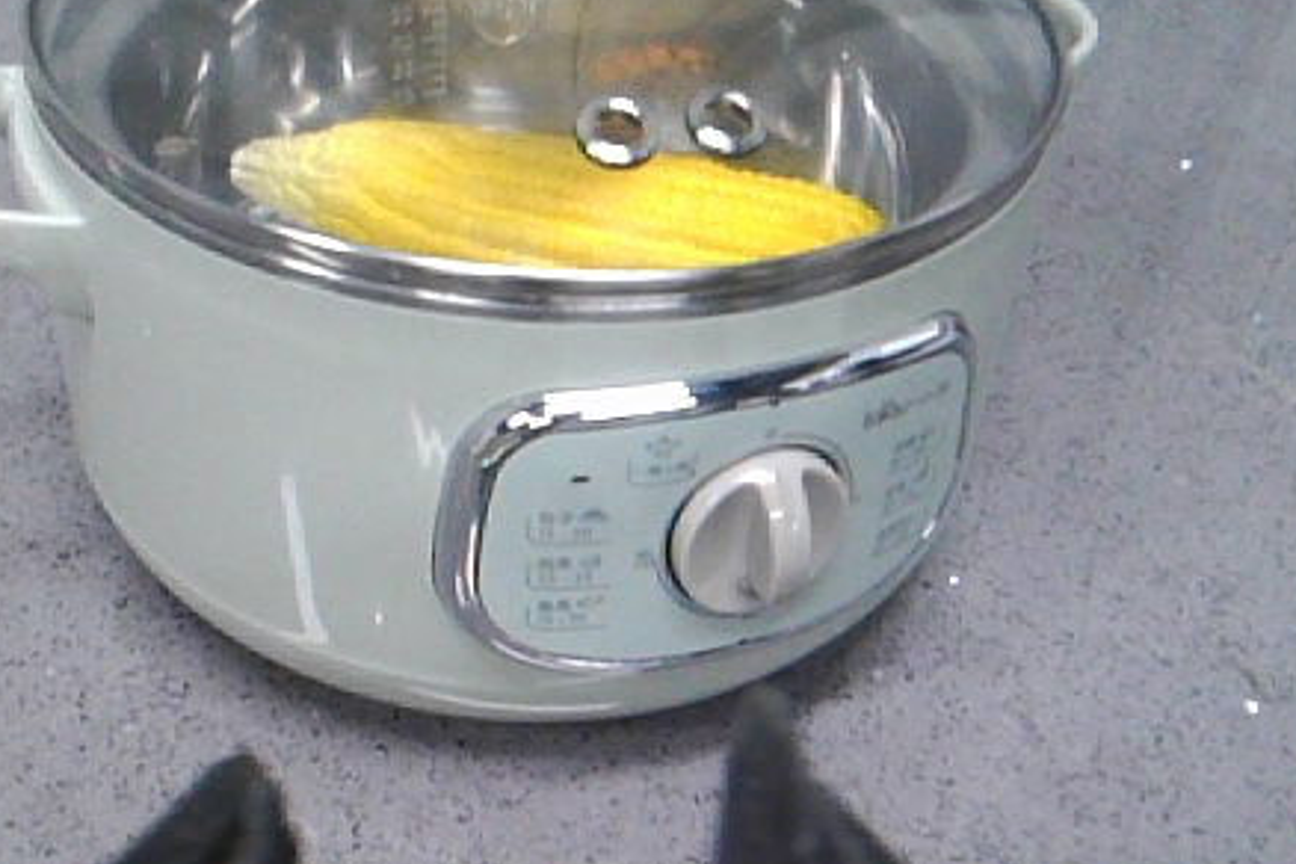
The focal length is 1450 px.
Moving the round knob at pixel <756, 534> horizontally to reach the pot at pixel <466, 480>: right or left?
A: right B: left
B
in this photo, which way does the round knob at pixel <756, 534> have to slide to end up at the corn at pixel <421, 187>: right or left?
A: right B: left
B
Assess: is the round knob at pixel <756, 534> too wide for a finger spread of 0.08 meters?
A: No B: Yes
A
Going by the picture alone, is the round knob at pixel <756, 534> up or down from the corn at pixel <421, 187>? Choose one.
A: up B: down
B
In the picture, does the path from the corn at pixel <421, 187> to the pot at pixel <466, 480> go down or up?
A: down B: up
A
